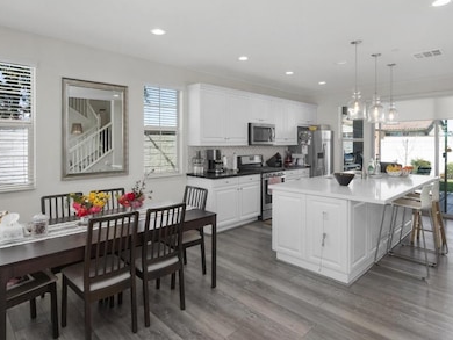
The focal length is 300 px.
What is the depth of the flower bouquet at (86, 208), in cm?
252.0
